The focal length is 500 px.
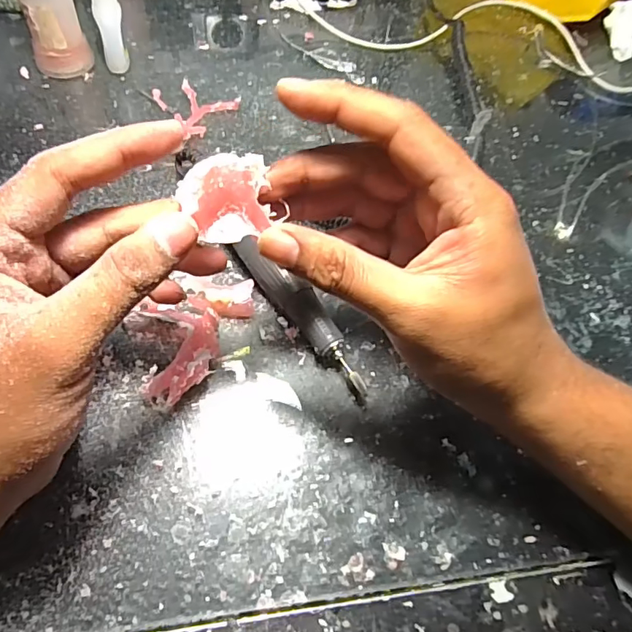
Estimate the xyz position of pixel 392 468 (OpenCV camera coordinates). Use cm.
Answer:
(3.7, 7.6, 25.3)

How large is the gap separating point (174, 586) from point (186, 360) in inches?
4.03

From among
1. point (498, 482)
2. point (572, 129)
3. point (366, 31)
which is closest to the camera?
point (498, 482)

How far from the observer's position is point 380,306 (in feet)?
0.62

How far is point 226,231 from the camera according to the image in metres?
0.20

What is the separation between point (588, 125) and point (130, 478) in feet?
1.39

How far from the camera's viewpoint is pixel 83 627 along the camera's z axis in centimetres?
20.1

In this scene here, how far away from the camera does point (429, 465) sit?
0.838 feet

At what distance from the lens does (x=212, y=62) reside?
402 millimetres

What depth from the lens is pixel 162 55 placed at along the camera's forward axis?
39.7 cm

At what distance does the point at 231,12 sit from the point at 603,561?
19.18 inches

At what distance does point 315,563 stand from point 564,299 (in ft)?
0.71

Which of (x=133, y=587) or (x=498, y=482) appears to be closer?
(x=133, y=587)

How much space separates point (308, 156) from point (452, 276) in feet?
0.25

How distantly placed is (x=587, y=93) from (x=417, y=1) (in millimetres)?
180

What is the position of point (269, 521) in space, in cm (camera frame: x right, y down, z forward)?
(-2.3, 9.6, 23.3)

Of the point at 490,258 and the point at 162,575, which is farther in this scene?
the point at 162,575

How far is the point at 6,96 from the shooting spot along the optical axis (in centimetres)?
35.1

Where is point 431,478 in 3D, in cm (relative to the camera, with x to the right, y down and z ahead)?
(5.6, 8.0, 25.3)

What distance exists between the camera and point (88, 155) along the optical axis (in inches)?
6.72

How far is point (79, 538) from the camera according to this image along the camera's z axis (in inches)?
8.50

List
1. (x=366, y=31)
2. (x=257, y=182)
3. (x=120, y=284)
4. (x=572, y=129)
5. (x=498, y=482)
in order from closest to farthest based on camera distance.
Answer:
(x=120, y=284) → (x=257, y=182) → (x=498, y=482) → (x=572, y=129) → (x=366, y=31)
